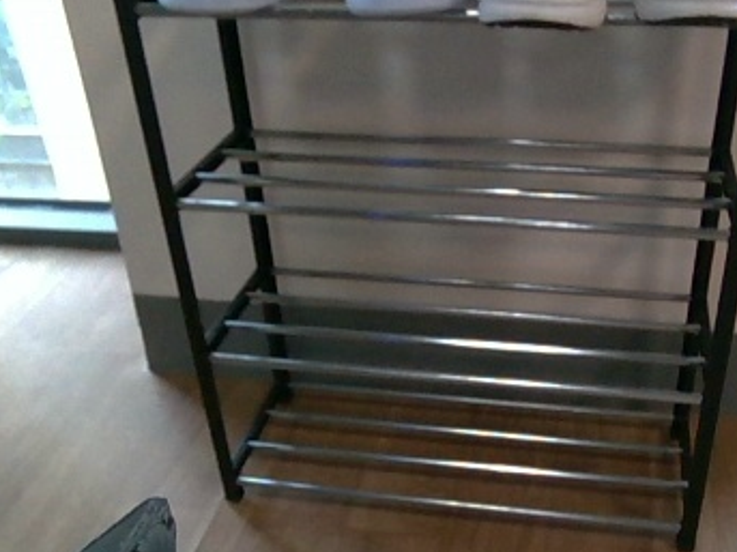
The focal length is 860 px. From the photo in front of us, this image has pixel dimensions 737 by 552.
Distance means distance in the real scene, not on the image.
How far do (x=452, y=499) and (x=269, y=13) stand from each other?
1.814 feet

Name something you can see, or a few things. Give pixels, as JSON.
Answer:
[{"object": "black-framed shoe rack", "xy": [460, 222]}]

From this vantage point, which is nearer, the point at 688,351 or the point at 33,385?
the point at 688,351

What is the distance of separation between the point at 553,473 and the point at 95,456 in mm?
576

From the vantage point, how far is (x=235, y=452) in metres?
1.034

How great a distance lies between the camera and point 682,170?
0.865m

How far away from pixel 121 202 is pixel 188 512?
0.387 m

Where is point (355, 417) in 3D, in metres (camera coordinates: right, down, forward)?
(-0.015, 0.179, 1.074)

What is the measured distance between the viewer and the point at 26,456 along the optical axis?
1118mm

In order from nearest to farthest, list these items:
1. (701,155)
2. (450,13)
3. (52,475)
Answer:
(450,13), (701,155), (52,475)

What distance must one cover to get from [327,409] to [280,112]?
1.210ft

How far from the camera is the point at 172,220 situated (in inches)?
33.56

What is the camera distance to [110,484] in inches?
41.73

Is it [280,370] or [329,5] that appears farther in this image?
[280,370]

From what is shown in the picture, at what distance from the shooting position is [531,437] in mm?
978

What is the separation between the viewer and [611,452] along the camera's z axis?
0.979m

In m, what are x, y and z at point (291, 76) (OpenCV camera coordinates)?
(-0.080, -0.213, 0.950)

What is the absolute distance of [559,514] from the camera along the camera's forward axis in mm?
902
